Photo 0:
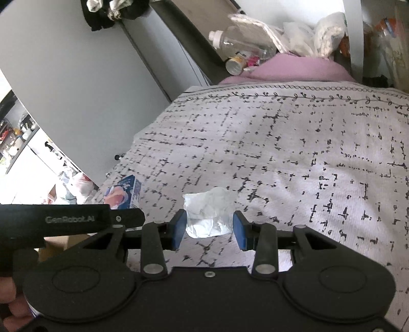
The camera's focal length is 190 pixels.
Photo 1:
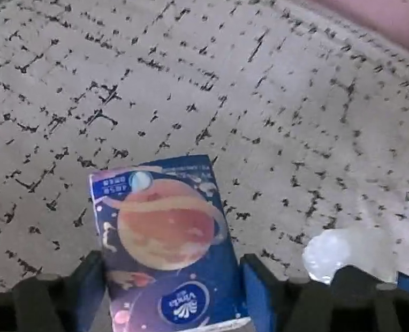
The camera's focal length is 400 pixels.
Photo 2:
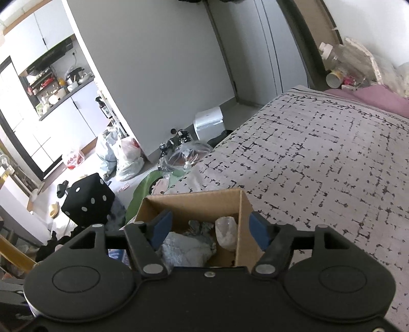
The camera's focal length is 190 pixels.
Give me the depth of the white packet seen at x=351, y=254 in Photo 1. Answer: 0.181 meters.
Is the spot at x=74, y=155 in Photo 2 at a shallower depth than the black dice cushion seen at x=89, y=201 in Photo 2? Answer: No.
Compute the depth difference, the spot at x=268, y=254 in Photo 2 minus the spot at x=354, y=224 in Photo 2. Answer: -0.151 meters.
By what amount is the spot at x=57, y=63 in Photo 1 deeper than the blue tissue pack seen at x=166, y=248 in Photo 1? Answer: 0.180 meters.
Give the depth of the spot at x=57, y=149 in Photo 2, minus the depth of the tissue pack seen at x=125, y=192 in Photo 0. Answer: 1.831 meters.
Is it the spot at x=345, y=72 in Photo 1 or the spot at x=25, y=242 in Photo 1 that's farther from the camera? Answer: The spot at x=345, y=72 in Photo 1.
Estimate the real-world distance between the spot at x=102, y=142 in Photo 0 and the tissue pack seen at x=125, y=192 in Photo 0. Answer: 1.253 meters.
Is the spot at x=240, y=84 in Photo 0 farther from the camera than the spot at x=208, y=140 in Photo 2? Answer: No.
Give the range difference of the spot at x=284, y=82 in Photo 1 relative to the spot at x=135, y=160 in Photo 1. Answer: 0.063 meters.
